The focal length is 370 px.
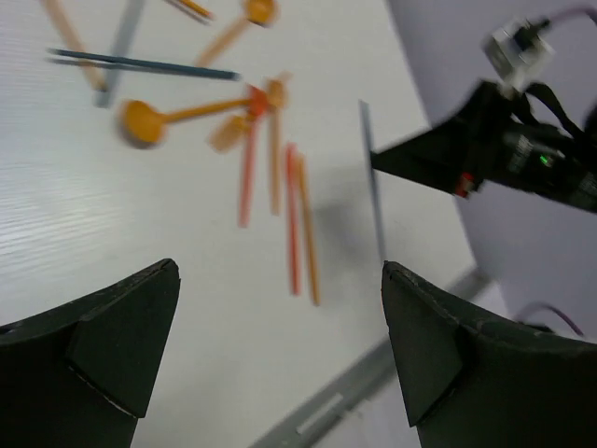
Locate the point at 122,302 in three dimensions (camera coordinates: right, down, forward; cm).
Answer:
(-4.7, 2.1, 10.2)

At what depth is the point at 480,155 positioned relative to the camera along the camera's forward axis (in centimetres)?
31.0

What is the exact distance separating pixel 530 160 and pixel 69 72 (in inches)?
15.52

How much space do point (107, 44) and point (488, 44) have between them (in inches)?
13.63

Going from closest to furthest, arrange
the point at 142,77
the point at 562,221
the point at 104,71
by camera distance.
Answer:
1. the point at 104,71
2. the point at 142,77
3. the point at 562,221

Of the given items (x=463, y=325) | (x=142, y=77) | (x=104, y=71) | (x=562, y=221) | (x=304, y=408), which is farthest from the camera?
(x=562, y=221)

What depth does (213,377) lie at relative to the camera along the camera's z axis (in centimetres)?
32.7

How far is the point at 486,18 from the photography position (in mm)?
677

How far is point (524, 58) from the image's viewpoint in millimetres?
305

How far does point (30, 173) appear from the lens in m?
0.27

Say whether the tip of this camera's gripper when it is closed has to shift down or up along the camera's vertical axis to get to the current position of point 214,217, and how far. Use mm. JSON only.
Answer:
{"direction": "up", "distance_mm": 26}

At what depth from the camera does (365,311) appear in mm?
481

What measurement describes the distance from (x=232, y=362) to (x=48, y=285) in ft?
0.55

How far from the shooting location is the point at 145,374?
0.387 feet

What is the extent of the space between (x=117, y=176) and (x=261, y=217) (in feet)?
0.50

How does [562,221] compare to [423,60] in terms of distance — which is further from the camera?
[423,60]

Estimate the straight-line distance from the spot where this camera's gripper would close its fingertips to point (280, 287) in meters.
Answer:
0.25

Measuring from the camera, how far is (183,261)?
1.092ft

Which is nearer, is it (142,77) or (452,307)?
(452,307)

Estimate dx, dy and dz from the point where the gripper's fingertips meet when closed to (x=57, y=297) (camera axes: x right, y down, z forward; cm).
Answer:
(-16.5, 3.4, 11.5)

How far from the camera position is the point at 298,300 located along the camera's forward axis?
411mm

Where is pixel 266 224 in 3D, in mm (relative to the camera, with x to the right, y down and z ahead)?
(-28, -3, 406)

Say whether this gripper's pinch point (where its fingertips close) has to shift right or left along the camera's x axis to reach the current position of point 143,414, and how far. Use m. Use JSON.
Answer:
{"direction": "left", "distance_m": 0.043}

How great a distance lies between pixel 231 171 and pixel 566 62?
61.6cm

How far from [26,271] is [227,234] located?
169mm

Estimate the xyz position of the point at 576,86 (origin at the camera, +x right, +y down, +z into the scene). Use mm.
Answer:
(482, -239, 614)

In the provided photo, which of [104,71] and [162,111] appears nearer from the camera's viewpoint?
[104,71]
